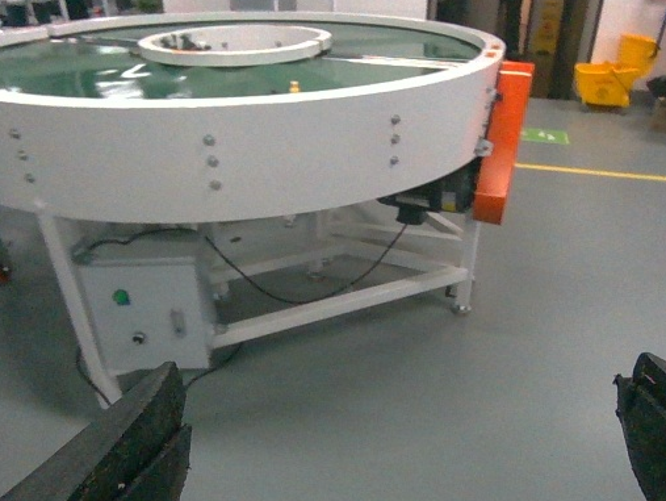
> Estimate how far from the lens the point at [452, 314] is. Tell me briefly.
Around 180 centimetres.
> Compute the depth of the point at [497, 212] in camera coordinates. Tell me briefly.
About 141 centimetres from the camera.
> Which is nearer in depth, the point at [166, 36] or the point at [206, 380]? Answer in a sentence.
The point at [206, 380] is closer.
